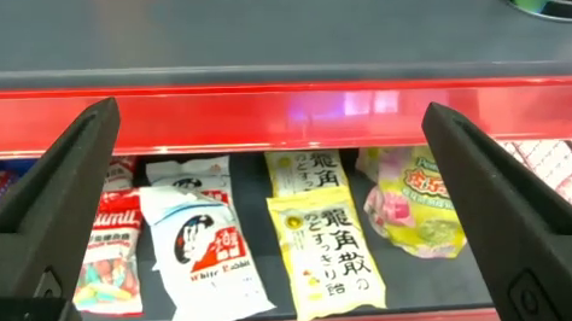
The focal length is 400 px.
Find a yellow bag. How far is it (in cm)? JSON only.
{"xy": [337, 285], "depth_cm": 50.8}
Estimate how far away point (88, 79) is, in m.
0.216
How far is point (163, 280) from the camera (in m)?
0.509
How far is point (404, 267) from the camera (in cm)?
55.3
